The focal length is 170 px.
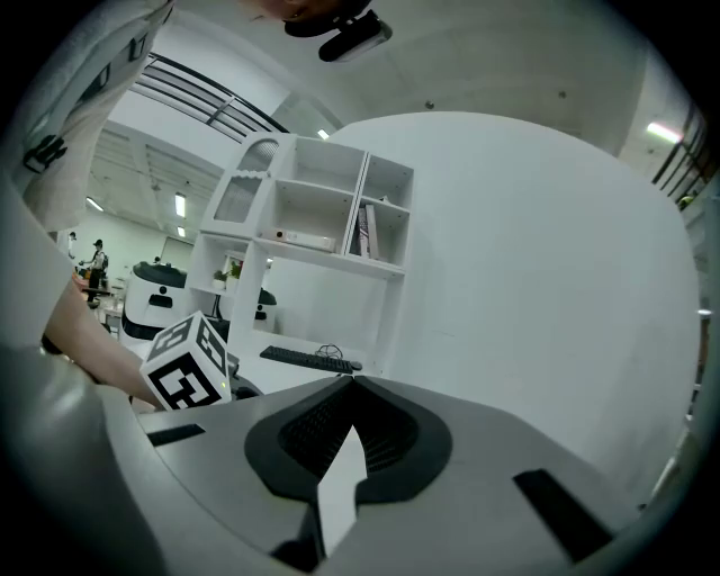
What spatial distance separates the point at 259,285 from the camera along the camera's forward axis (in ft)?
2.604

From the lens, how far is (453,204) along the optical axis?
89.4 centimetres

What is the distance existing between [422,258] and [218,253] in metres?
1.114

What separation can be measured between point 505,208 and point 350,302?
1116 millimetres

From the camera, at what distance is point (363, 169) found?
2.429 feet

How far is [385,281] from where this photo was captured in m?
1.046

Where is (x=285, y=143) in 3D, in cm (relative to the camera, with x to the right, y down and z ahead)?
(-37.1, -74.4, 66.1)

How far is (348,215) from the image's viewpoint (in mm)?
881

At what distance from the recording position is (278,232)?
0.660 metres

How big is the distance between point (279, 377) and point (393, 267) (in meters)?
0.641

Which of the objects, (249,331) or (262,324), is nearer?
(249,331)

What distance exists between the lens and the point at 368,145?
55.90 inches

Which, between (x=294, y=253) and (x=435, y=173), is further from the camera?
(x=435, y=173)

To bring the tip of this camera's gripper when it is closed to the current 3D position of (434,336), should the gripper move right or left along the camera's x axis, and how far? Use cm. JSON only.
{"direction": "right", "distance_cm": 40.6}

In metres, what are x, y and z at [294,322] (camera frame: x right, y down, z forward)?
(-0.562, 0.280, 1.418)

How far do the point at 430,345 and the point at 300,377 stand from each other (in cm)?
64.7

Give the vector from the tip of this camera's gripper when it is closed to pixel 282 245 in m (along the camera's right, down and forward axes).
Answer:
(-0.309, -0.239, 0.558)

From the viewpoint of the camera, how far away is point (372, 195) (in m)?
0.968

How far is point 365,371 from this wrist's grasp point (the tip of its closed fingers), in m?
0.773

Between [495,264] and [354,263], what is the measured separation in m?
0.709

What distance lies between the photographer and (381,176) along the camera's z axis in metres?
0.883

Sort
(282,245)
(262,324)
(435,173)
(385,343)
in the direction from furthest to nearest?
(262,324)
(435,173)
(385,343)
(282,245)

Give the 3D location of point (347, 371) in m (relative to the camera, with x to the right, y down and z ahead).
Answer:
(-0.053, 0.377, 0.742)

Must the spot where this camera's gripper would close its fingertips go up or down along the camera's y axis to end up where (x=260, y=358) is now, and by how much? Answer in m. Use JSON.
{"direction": "down", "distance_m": 0.244}

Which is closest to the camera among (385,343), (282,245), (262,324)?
(282,245)

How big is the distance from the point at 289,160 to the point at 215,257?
627 mm

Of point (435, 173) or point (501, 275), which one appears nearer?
point (501, 275)
